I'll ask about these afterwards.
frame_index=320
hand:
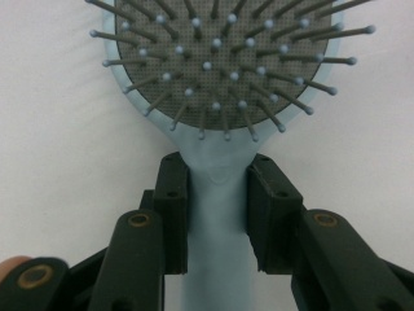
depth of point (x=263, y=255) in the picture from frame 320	79 millimetres
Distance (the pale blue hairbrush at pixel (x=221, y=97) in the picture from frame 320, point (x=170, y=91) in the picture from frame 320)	14 millimetres
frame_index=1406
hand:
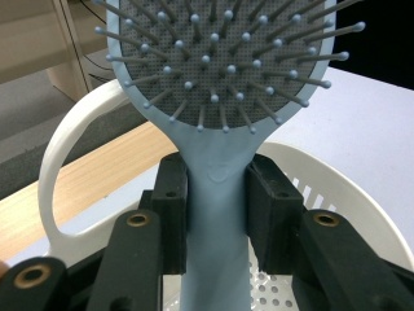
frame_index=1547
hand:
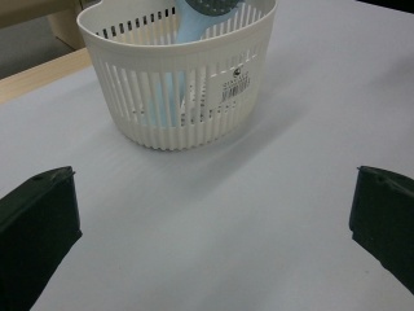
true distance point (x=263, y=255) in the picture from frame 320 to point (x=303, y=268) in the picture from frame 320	11 millimetres
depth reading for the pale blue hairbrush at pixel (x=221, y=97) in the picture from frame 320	77 millimetres
